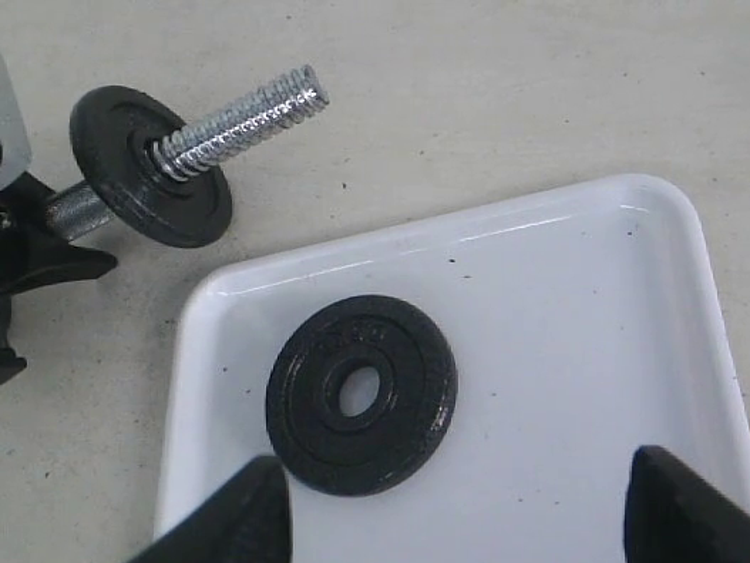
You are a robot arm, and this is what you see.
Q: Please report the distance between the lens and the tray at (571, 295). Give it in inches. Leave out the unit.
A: 12.2
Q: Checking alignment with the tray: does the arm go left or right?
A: right
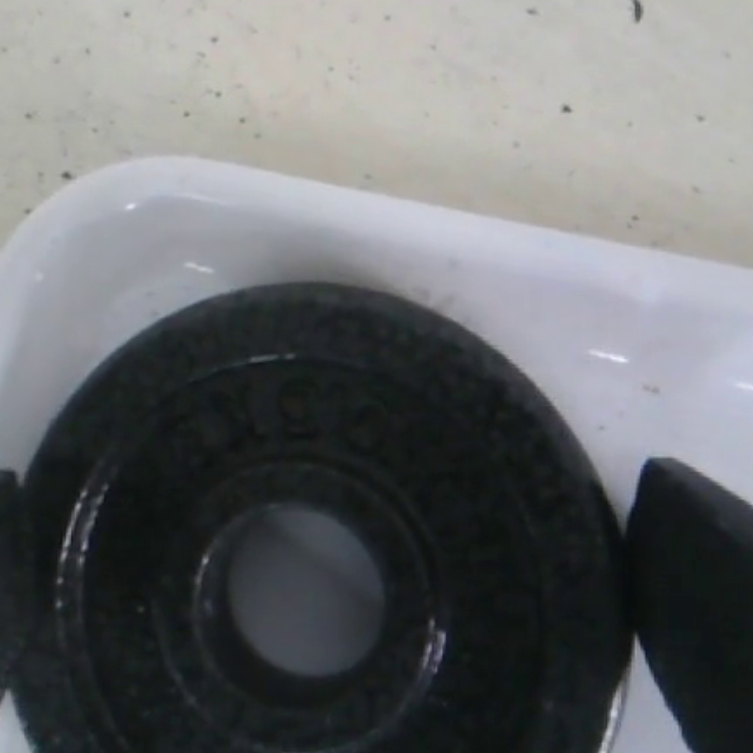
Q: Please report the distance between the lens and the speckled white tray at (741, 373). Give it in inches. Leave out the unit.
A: 4.7
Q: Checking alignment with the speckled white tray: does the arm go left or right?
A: right
